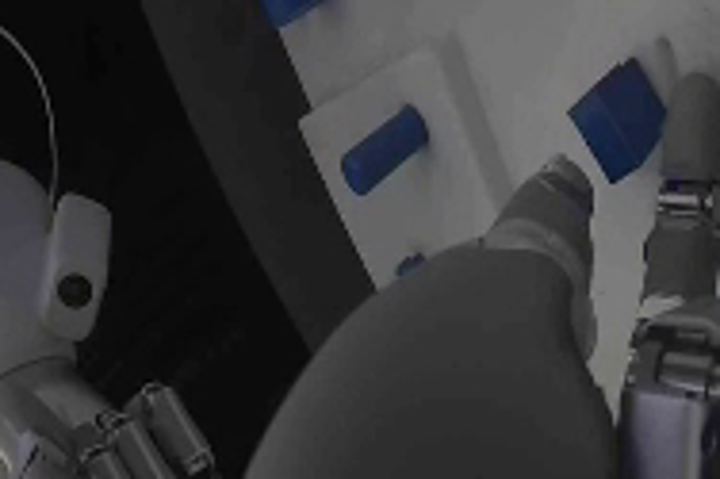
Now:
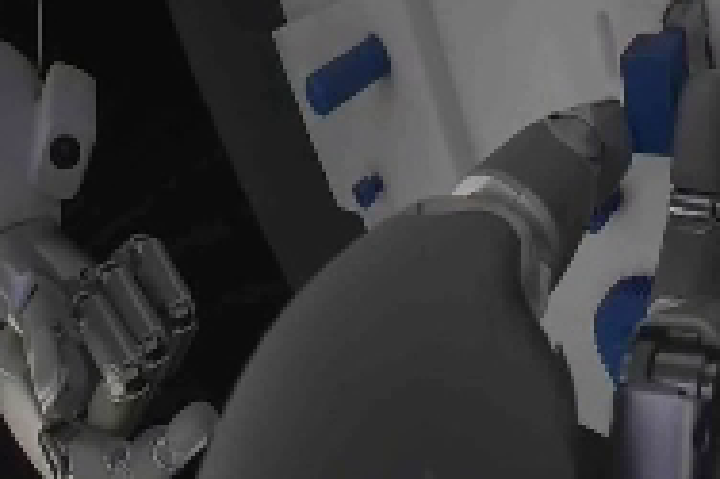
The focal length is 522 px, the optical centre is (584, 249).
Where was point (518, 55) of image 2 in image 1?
[570, 102]
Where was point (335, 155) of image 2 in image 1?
[373, 239]
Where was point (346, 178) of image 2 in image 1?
[387, 261]
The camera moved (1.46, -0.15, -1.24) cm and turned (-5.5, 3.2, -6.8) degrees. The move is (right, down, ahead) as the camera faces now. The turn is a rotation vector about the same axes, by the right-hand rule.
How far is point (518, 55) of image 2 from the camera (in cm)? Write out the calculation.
Match in image 1: (570, 102)
Lens distortion: too large to triangulate
Estimated depth ≈ 18.0 cm
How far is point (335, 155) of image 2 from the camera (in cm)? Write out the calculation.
Match in image 1: (373, 239)
Lens distortion: too large to triangulate
Estimated depth ≈ 27.4 cm
